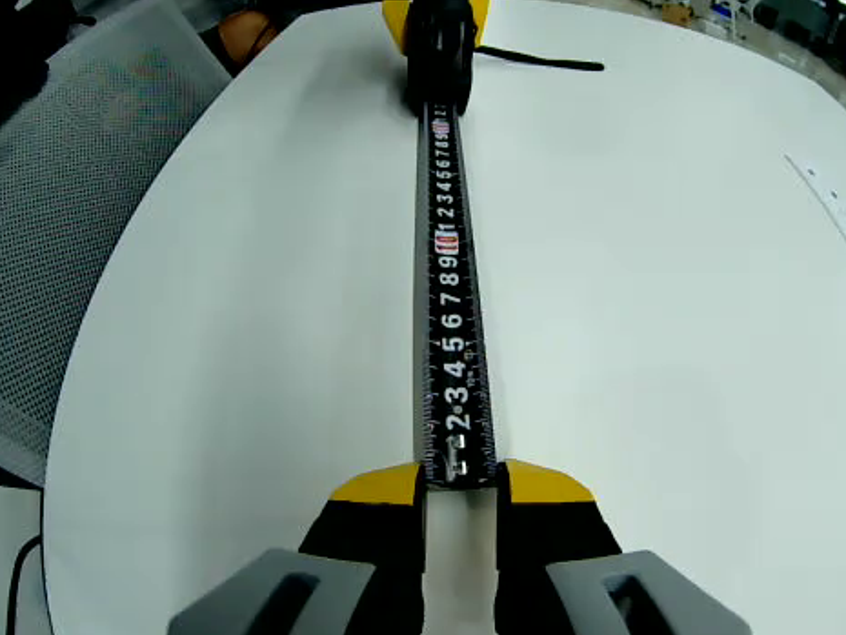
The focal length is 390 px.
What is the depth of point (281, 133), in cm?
24.8
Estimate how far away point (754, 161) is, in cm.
26.0
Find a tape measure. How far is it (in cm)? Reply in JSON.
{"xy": [461, 461], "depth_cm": 11.5}
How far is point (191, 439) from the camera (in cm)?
12.1
